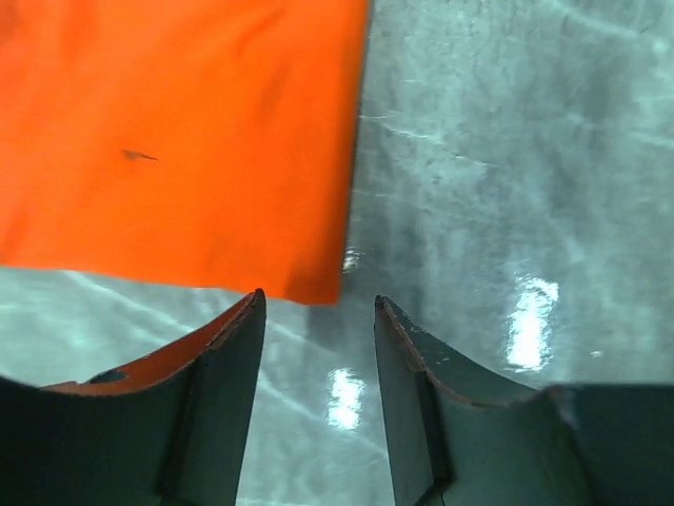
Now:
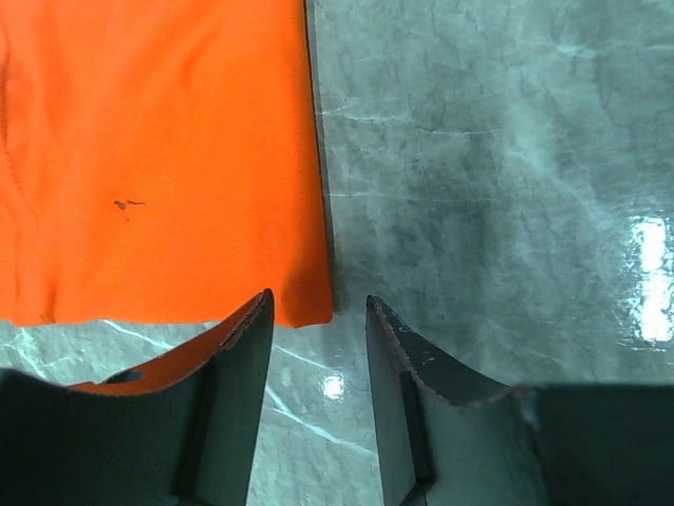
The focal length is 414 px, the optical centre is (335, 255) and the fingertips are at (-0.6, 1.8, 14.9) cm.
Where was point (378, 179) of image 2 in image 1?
[401, 186]
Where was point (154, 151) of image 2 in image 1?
[182, 110]
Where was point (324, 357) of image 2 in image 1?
[318, 337]
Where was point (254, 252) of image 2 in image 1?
[271, 229]
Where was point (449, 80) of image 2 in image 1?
[479, 118]
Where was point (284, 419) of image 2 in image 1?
[262, 393]
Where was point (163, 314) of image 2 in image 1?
[156, 274]
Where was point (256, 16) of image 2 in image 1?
[323, 15]
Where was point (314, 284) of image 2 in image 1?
[323, 271]
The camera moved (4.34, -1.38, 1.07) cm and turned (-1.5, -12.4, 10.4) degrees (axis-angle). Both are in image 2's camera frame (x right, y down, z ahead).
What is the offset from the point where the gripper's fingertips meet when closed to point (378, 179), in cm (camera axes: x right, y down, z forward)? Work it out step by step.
Same point in image 1: (401, 186)
Lens distortion: small
Without the rotation = (401, 186) rotated by (1.5, 12.4, -10.4) degrees = (482, 151)
Disparity in x = 482 - 378 = 104 px
Pixels from centre = 482 - 335 = 147 px
Depth = (focal length * move right - pixels from centre * move ahead) / disparity = (414 * 4.34 - 147 * 1.07) / 104 = (1796.76 - 157.29) / 104 = 1639.47 / 104 = 15.8 cm
Right of the camera = (x - centre x) * depth / focal length = (378 - 335) * 15.8 / 414 = 1.6 cm
Down from the camera = (y - centre y) * depth / focal length = (179 - 255) * 15.8 / 414 = -2.9 cm
Offset = (right, down, depth) - fingertips = (1.6, -2.9, 15.8) - (-0.6, 1.8, 14.9) = (2.2, -4.7, 0.9) cm
Between the fingers? no
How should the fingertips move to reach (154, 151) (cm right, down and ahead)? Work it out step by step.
Same point in image 1: (182, 110)
Lens distortion: small
Without the rotation = (182, 110) rotated by (1.5, 12.4, -10.4) degrees = (254, 128)
Disparity in x = 254 - 154 = 100 px
Pixels from centre = 254 - 335 = -81 px
Depth = (focal length * move right - pixels from centre * move ahead) / disparity = (414 * 4.34 - (-81) * 1.07) / 100 = (1796.76 - (-86.67)) / 100 = 1883.43 / 100 = 18.8 cm
Right of the camera = (x - centre x) * depth / focal length = (154 - 335) * 18.8 / 414 = -8.2 cm
Down from the camera = (y - centre y) * depth / focal length = (151 - 255) * 18.8 / 414 = -4.7 cm
Offset = (right, down, depth) - fingertips = (-8.2, -4.7, 18.8) - (-0.6, 1.8, 14.9) = (-7.6, -6.5, 3.9) cm
Between the fingers? no
